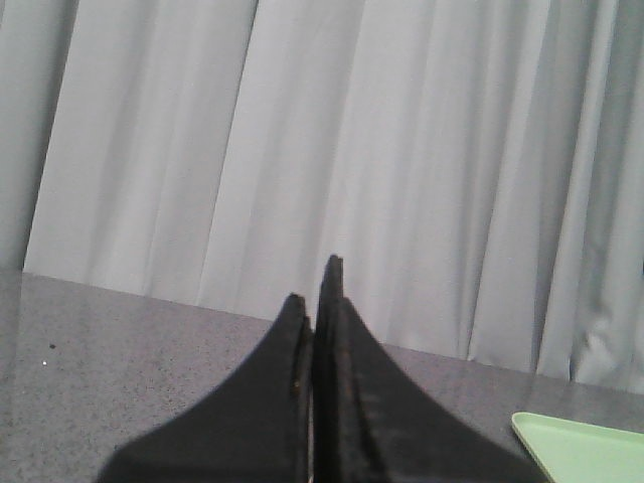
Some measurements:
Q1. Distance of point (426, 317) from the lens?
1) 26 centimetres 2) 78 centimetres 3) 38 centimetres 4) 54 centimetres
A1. 2

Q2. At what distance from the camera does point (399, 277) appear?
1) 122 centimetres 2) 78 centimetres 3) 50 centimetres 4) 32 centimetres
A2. 2

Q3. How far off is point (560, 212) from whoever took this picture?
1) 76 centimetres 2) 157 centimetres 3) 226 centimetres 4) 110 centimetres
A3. 1

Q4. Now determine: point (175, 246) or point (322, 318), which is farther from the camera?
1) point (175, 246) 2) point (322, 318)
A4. 1

